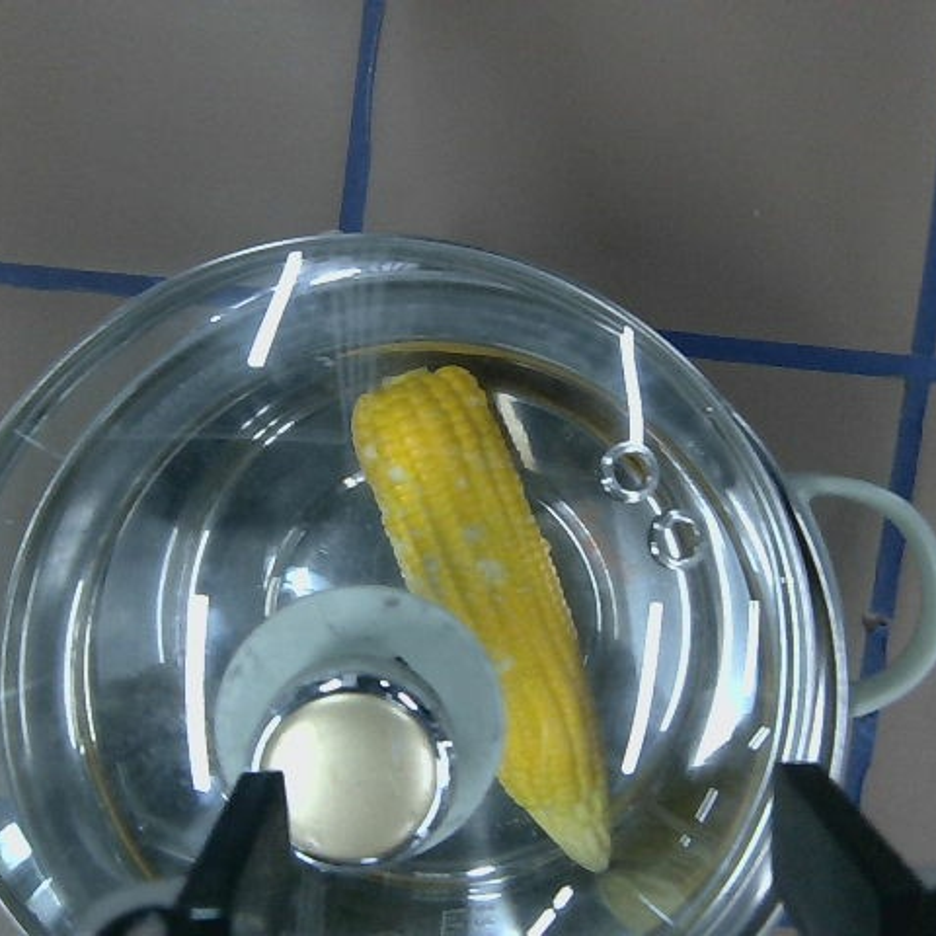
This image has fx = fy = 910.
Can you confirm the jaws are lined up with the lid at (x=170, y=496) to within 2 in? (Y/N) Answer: N
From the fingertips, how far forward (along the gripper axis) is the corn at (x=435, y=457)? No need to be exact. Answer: Approximately 13 cm.
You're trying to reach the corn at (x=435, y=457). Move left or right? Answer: Left, I think.
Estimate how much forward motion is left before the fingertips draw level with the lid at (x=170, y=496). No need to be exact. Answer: About 13 cm along the axis.
